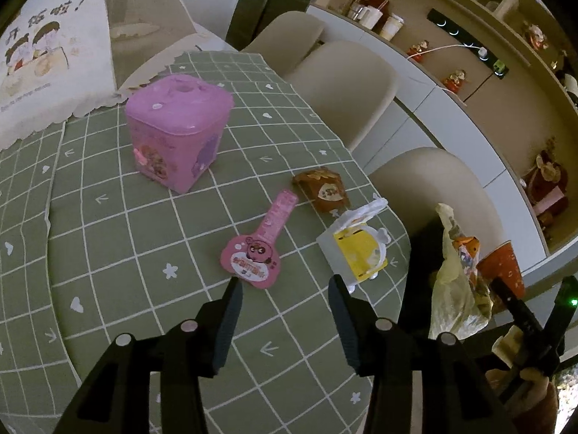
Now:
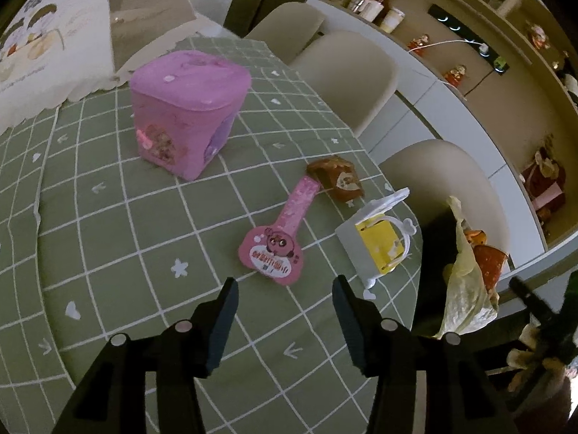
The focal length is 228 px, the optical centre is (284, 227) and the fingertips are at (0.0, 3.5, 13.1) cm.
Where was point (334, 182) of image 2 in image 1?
[316, 194]
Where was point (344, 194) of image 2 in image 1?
[326, 205]
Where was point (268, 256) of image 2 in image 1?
[247, 262]
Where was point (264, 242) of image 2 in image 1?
[244, 249]
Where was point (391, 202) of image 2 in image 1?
[366, 212]
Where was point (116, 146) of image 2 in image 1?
[117, 161]
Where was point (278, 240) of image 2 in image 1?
[257, 248]
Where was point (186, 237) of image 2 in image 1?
[177, 243]
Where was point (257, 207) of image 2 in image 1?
[241, 218]
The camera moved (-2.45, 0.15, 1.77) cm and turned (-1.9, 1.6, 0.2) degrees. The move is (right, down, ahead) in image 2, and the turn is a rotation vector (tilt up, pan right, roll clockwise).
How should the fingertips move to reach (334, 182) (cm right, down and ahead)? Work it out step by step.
Same point in image 1: (316, 194)
Lens distortion: too large to triangulate
Estimated depth ≈ 23.1 cm
Right of the camera ≈ 5.3 cm
Down from the camera ≈ -4.7 cm
From the fingertips = (right, down, depth) − fingertips = (5.3, -4.7, 23.1) − (0.0, 3.5, 13.1) = (5.3, -8.2, 10.0) cm
Between the fingers? no
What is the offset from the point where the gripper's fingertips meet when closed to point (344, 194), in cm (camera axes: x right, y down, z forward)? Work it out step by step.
Same point in image 1: (326, 205)
Lens distortion: too large to triangulate
Estimated depth ≈ 23.3 cm
Right of the camera ≈ 6.4 cm
Down from the camera ≈ -3.5 cm
From the fingertips = (right, down, depth) − fingertips = (6.4, -3.5, 23.3) − (0.0, 3.5, 13.1) = (6.4, -7.0, 10.2) cm
Between the fingers? no
